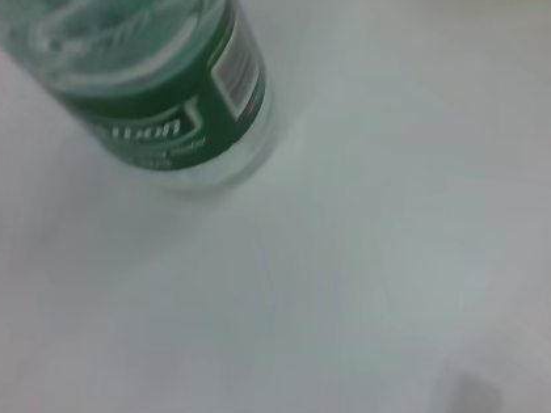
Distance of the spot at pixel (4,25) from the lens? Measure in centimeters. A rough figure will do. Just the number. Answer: 17
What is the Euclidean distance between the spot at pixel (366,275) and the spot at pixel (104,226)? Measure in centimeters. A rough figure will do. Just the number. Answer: 9
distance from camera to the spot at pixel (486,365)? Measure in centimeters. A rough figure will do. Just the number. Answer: 24
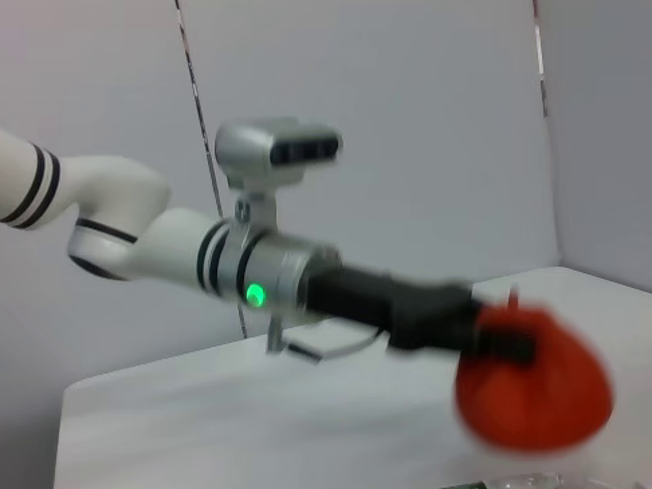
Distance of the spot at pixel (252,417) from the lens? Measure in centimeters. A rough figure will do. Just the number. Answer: 68
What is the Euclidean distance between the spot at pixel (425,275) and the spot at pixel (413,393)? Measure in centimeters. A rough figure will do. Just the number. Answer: 30
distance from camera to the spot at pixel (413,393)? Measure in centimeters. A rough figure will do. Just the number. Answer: 68
